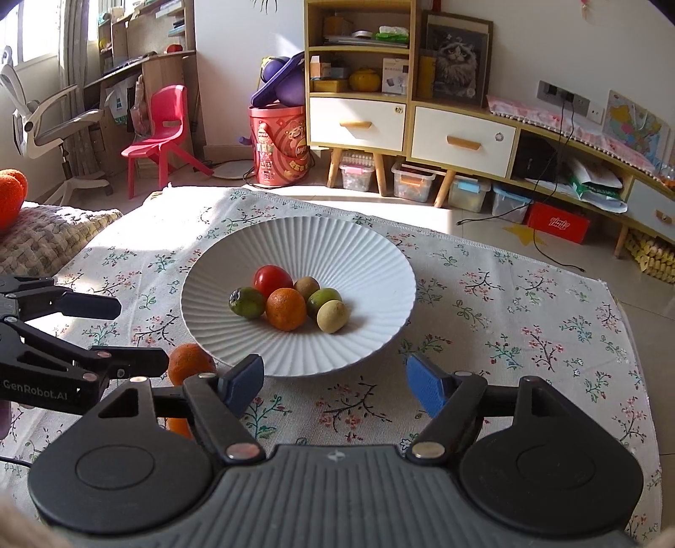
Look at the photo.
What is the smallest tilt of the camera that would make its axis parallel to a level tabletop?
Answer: ~40 degrees.
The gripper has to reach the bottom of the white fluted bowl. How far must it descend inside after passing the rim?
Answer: ~3.3 cm.
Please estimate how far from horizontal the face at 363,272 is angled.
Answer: ~27 degrees.
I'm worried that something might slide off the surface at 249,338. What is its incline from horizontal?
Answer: ~25 degrees.
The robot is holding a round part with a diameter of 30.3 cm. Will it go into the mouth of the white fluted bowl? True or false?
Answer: False.
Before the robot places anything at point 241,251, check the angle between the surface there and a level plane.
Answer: ~28 degrees.
